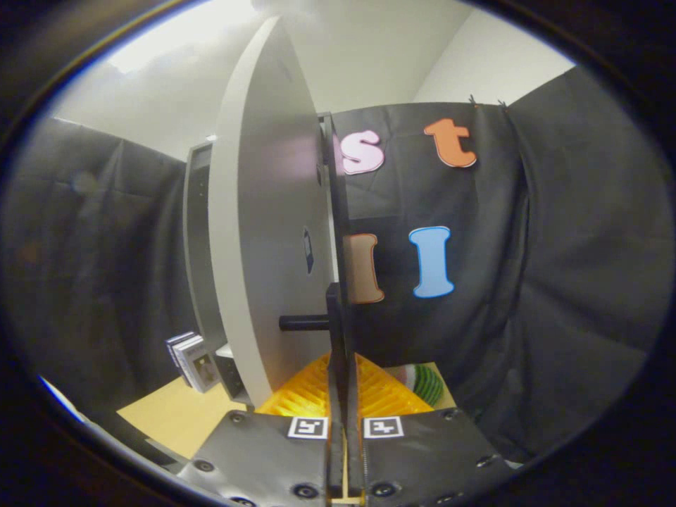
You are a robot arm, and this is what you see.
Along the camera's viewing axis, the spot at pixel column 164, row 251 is 91 cm out.
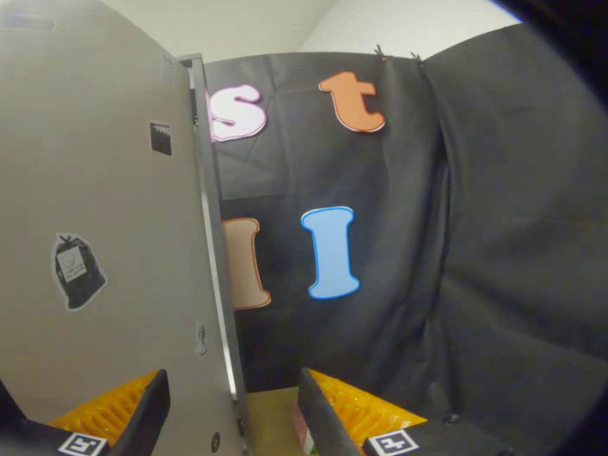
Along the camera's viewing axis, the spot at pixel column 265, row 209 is 86 cm out.
